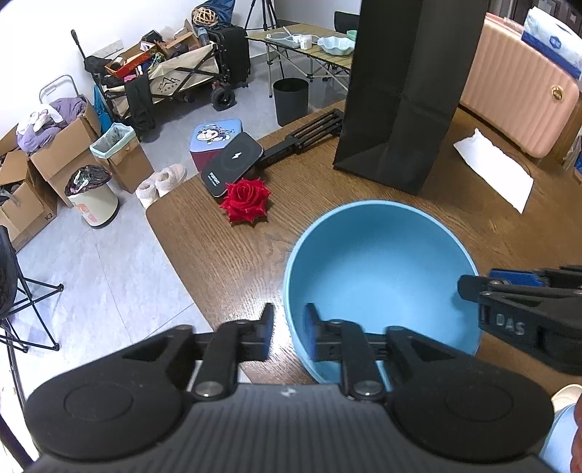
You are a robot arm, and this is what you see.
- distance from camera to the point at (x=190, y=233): 32.8 cm
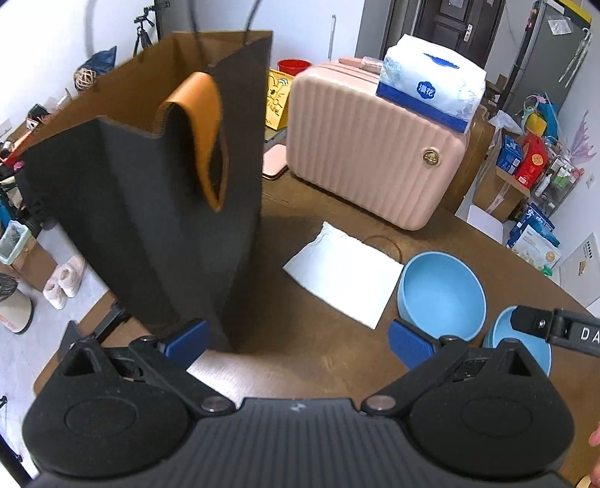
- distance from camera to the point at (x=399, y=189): 45.0 cm
